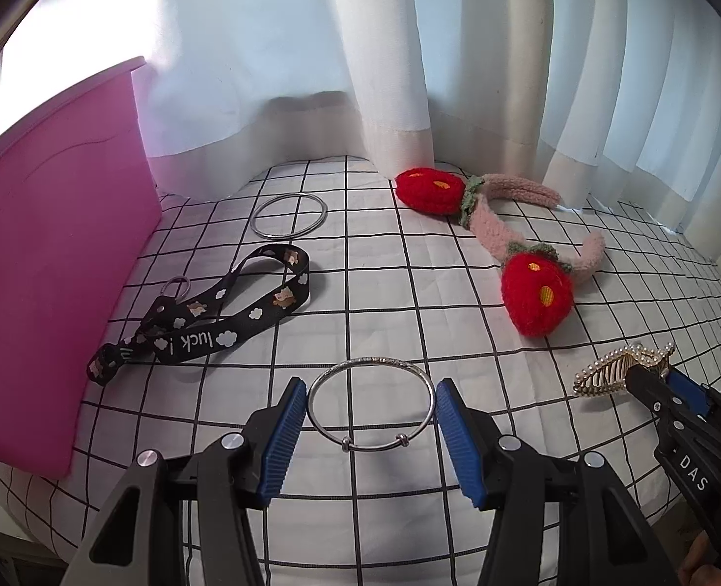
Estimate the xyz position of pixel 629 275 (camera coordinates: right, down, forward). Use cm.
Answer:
(29.4, -2.4, 23.3)

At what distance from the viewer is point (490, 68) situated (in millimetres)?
218

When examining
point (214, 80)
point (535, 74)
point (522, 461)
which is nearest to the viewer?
point (522, 461)

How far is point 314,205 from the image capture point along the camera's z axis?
28.4 centimetres

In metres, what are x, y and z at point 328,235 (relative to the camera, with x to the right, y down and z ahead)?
(-0.028, -0.049, 0.255)

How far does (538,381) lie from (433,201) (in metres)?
0.170

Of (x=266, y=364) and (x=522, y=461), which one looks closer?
(x=522, y=461)

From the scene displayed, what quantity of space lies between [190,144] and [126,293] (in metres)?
0.161

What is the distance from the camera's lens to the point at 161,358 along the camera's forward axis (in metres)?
0.155

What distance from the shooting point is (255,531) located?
113mm

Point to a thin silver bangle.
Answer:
[370,404]

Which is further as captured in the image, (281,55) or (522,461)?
(281,55)

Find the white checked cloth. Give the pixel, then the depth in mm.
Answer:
[396,284], 219 mm

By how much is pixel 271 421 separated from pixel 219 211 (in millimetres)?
266

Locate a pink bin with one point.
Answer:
(52, 284)

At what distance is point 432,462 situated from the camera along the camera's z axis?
14.0 cm

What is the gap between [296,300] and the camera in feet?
0.655

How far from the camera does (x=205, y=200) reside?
0.298m

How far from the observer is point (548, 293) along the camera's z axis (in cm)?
16.8
